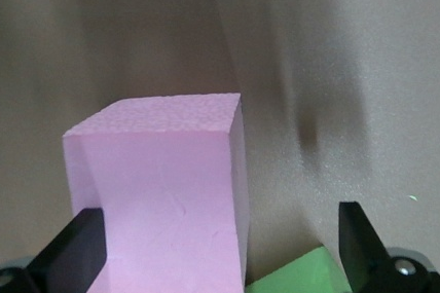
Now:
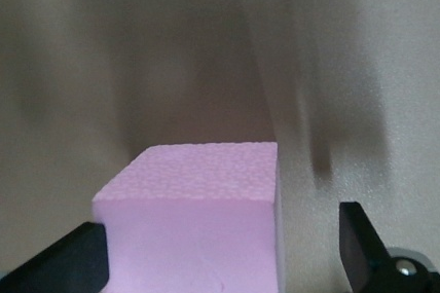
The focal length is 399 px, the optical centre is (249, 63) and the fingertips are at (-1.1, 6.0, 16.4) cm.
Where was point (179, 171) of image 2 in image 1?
[145, 114]
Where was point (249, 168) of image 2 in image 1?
[210, 110]
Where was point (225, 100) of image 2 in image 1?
[194, 61]
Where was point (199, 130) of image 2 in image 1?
[169, 86]
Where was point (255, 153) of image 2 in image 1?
[218, 101]
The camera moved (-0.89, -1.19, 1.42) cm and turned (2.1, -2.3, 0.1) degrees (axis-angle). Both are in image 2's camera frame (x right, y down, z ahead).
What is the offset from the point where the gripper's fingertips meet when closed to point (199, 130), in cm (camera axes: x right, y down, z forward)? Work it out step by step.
Match in image 1: (169, 86)
Lens distortion: small
With the camera's turn undone = (169, 86) rotated by (-2.1, 2.3, -0.1) degrees = (185, 101)
Disparity in y = 101 − 130 = -29 px
Pixels from centre = 101 − 63 = 38 px
Depth = (focal length × move down − pixels from centre × move ahead) / disparity = (399 × (-1.19) − 38 × 1.42) / (-29) = (-474.81 − 53.96) / (-29) = -528.77 / (-29) = 18.2 cm
Right of the camera = (x − centre x) × depth / focal length = (199 − 249) × 18.2 / 399 = -2.3 cm
Down from the camera = (y − centre y) × depth / focal length = (130 − 63) × 18.2 / 399 = 3.1 cm
Offset = (right, down, depth) − fingertips = (-2.3, 3.1, 18.2) − (-1.1, 6.0, 16.4) = (-1.2, -2.9, 1.8) cm
Is that point where the fingertips would close? no
